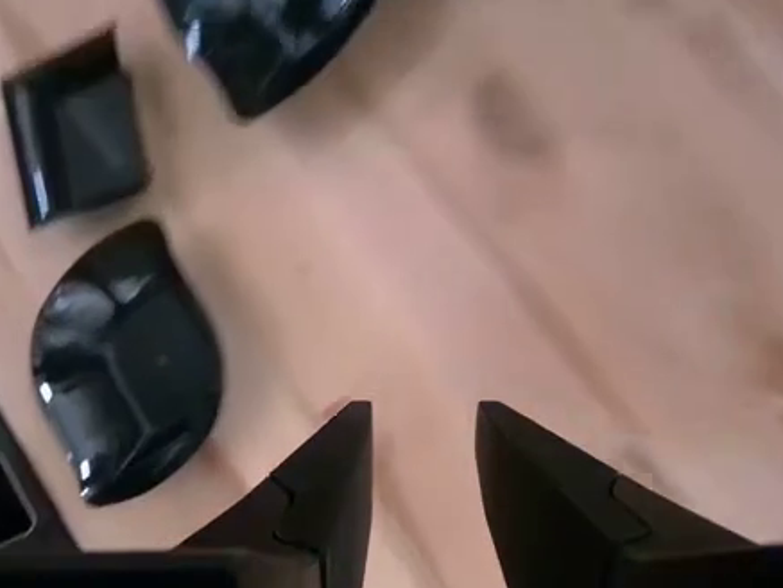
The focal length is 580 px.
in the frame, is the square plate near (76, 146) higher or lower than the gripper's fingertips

higher

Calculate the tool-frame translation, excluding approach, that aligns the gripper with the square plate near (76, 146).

13.0 centimeters to the left and 4.1 centimeters up

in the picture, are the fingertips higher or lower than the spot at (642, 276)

lower

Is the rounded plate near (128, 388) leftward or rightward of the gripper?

left

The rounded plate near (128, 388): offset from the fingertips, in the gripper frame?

9.8 centimeters to the left, 3.8 centimeters down and 8.9 centimeters forward

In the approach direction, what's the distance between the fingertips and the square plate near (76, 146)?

approx. 14.6 centimeters

